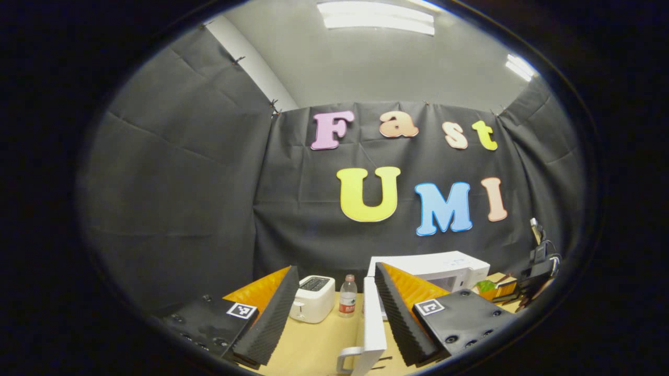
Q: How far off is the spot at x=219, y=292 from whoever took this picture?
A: 0.520 m.
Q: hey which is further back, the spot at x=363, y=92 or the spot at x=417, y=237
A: The spot at x=363, y=92.
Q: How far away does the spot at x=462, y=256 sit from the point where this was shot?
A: 0.504 m.
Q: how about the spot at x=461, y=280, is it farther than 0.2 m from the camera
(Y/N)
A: Y.
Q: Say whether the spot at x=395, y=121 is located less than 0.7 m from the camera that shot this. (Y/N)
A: N.
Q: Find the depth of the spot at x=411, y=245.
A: 0.784 m.
